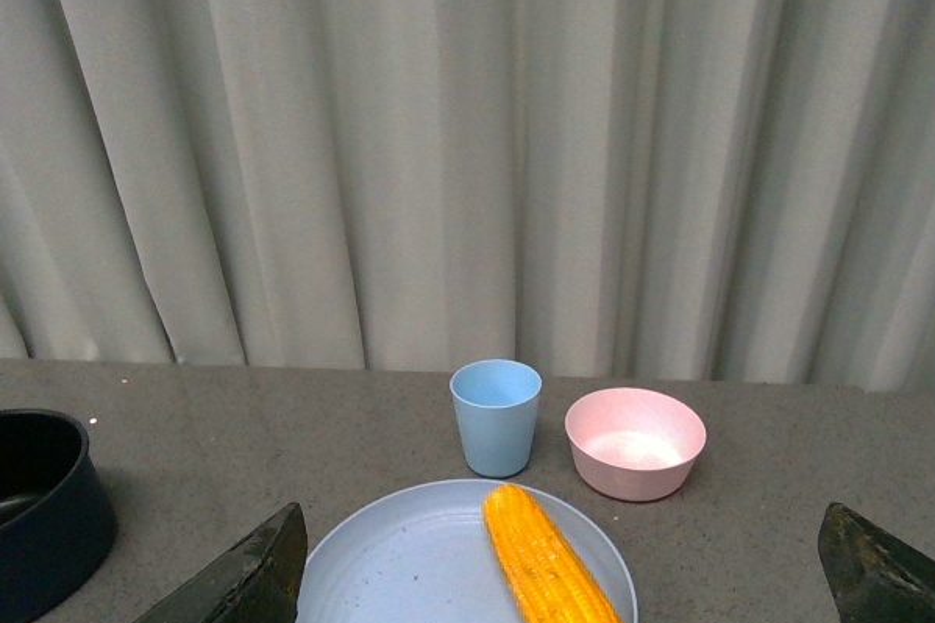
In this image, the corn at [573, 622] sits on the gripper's right.
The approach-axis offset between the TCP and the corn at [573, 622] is 16.6 cm.
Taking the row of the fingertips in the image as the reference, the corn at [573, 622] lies below it.
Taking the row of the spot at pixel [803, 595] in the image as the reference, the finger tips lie above it.
